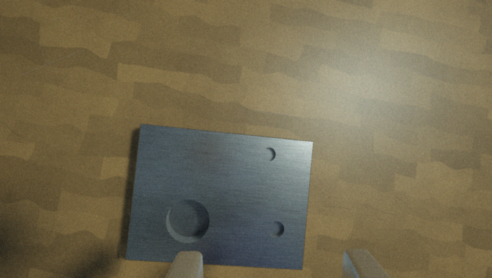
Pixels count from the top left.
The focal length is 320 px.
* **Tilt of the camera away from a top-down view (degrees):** 7 degrees
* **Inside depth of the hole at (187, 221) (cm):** 1.5 centimeters
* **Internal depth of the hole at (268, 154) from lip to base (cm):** 0.3 centimeters
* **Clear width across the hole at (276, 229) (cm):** 1.1 centimeters
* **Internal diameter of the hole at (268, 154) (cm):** 0.9 centimeters
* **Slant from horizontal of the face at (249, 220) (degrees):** 0 degrees
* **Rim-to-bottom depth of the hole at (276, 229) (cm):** 0.5 centimeters
